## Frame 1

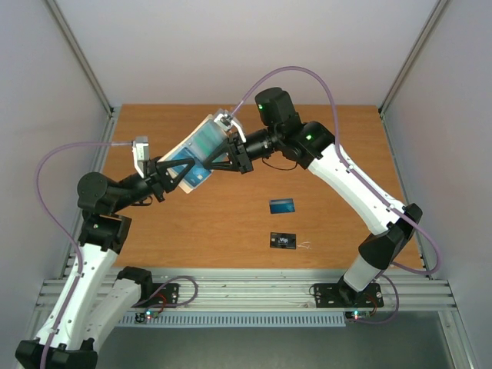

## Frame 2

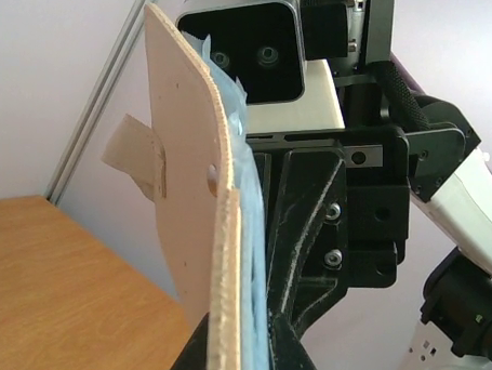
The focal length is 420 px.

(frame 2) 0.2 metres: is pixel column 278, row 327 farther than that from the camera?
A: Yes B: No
B: No
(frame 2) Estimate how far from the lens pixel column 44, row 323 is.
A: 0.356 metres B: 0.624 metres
B: 0.624 metres
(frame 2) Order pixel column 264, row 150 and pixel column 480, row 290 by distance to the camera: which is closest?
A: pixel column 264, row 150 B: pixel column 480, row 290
A: pixel column 264, row 150
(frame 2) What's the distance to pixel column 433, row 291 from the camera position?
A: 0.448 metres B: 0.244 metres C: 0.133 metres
A: 0.448 metres
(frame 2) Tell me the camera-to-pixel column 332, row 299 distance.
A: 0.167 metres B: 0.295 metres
A: 0.167 metres
